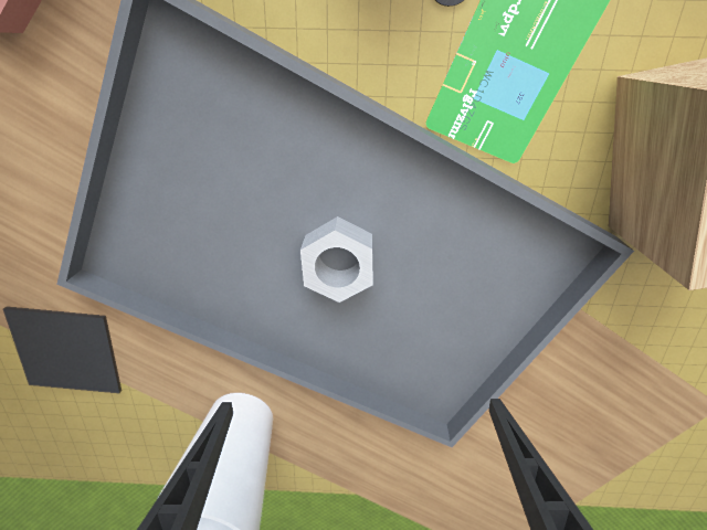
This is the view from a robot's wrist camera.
So how far away from us is the card seen at x=510, y=71 in this picture? Roughly is fine.

0.21 m.

How far off is the point at x=391, y=447 from whoever took this picture? Roughly is fine.

0.33 m.

How far away from the viewer does the point at x=407, y=43 sit? Roughly is fine.

0.21 m.

